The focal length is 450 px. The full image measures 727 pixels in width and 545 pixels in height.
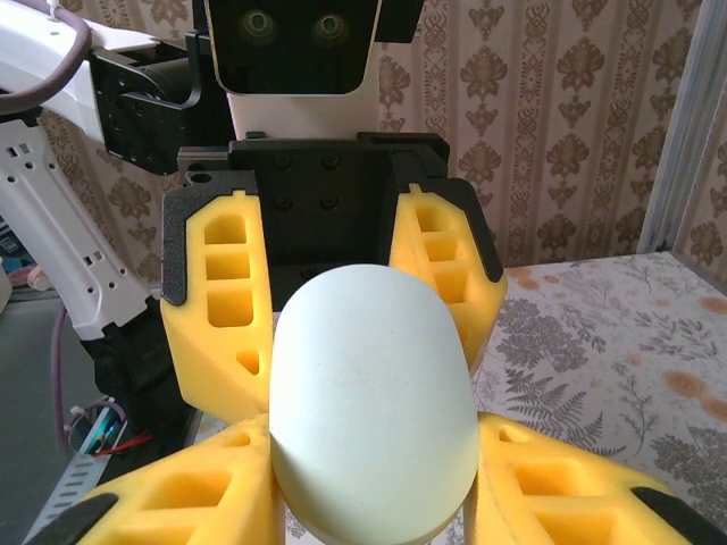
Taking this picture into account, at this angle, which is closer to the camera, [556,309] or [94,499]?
[94,499]

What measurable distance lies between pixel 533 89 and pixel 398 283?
0.667 metres

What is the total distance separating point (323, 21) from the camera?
117 millimetres

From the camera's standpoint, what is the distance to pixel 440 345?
0.303ft

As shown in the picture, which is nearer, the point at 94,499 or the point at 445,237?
the point at 94,499

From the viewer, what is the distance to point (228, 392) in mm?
97

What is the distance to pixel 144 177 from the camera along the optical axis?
689 mm

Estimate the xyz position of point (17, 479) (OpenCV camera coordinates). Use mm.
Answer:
(-365, 217, 459)

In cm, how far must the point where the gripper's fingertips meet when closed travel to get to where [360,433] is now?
1.5

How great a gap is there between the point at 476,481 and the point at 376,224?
0.108 meters

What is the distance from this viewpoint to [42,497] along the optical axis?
1.438 ft

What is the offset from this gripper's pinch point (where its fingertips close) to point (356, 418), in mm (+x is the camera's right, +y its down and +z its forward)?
(-3, -9, -12)

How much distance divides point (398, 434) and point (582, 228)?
803mm

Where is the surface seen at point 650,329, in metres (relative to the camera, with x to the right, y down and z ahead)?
(0.367, 0.075, 0.568)

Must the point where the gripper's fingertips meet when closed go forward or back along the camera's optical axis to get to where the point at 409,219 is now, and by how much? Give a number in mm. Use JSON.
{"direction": "forward", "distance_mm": 41}

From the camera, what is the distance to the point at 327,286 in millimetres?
97

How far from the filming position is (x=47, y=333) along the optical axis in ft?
2.222

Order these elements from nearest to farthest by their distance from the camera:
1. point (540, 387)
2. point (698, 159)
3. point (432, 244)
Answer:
1. point (432, 244)
2. point (540, 387)
3. point (698, 159)

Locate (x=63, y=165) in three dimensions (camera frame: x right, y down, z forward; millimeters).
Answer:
(-467, -164, 674)

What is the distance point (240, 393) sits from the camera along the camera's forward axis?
0.314 ft

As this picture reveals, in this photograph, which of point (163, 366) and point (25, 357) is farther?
point (25, 357)

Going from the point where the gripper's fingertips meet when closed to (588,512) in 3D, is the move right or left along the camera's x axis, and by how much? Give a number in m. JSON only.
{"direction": "right", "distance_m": 0.028}

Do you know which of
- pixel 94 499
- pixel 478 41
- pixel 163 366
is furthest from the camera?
pixel 478 41

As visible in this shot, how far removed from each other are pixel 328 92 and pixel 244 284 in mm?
70

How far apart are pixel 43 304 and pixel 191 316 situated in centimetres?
82.1

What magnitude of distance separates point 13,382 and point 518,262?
2.624ft

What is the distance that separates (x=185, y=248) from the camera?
0.379 feet
